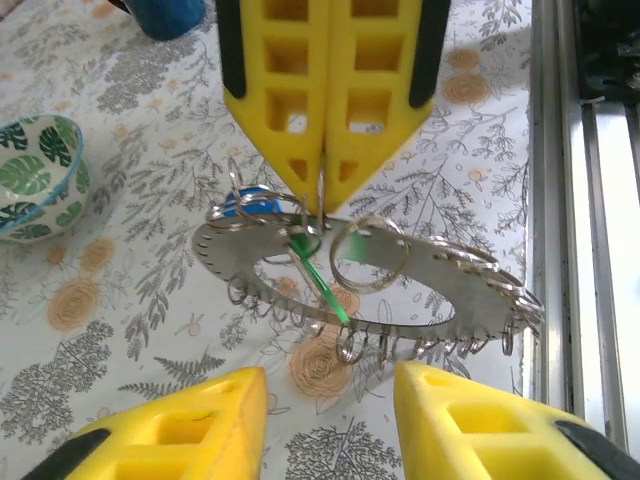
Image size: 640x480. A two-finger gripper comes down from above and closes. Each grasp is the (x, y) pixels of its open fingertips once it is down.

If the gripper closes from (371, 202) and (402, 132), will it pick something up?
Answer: No

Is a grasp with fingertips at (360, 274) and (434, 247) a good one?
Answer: No

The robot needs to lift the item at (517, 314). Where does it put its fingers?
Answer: [[347, 322], [379, 203]]

